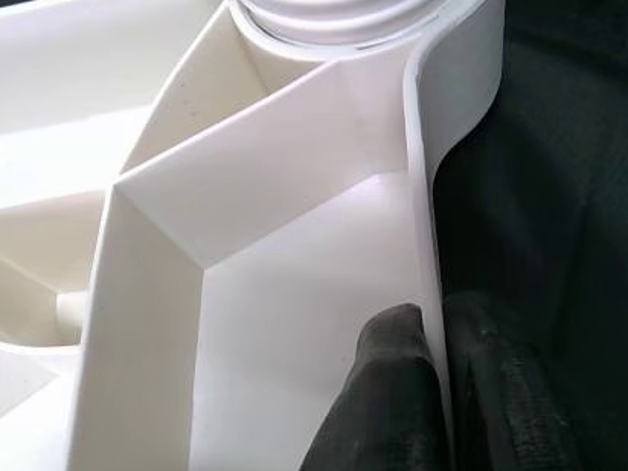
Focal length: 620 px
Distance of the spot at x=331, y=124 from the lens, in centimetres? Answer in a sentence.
From where the picture was taken, the spot at x=331, y=124 is about 12.9 centimetres away.
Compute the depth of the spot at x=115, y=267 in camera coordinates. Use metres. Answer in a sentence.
In camera coordinates, the spot at x=115, y=267 has a depth of 0.126 metres.
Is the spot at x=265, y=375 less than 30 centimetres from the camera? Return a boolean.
true
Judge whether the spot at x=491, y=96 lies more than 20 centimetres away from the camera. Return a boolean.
false
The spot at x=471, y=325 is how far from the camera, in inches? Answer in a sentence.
From the viewpoint of this photo, the spot at x=471, y=325 is 3.1 inches away.
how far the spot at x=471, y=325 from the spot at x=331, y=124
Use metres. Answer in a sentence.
The direct distance between the spot at x=471, y=325 and the spot at x=331, y=124 works out to 0.063 metres.
